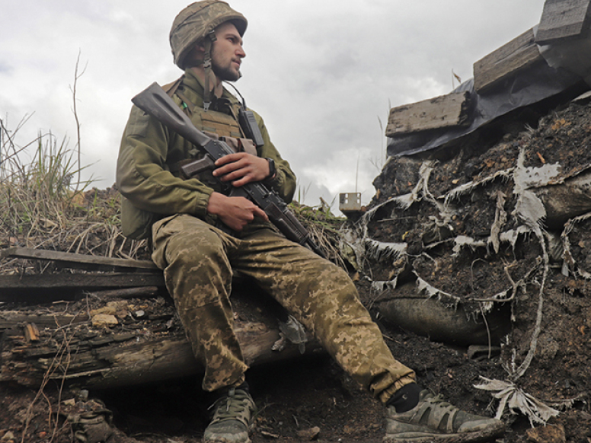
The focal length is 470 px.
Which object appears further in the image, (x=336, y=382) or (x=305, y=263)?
(x=336, y=382)

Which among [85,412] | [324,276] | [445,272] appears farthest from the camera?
[445,272]

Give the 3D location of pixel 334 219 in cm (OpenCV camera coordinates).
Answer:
(33, -2, 389)

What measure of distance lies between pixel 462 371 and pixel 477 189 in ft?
3.33

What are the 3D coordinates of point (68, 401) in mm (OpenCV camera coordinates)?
(-845, 673, 1850)

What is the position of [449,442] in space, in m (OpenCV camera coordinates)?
(0.60, 0.86, 1.82)

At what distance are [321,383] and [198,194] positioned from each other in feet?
4.38

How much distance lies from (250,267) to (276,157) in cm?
76

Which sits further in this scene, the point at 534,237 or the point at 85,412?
the point at 534,237

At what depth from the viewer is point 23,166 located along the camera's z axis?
363 centimetres

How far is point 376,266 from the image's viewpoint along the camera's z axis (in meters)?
3.23

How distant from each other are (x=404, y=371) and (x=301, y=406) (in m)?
0.85

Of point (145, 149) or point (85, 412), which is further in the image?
point (145, 149)

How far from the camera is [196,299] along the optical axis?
6.66ft

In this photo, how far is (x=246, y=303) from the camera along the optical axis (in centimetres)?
257

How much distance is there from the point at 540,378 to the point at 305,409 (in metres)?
1.21

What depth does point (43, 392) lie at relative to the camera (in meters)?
1.86

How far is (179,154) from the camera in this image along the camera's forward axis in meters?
2.52

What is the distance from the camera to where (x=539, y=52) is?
2.38 meters

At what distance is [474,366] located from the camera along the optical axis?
2.43 metres

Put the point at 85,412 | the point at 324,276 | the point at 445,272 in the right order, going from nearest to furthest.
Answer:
the point at 85,412 → the point at 324,276 → the point at 445,272

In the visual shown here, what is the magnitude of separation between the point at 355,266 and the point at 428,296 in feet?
2.47

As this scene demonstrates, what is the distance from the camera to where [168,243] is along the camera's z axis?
83.1 inches
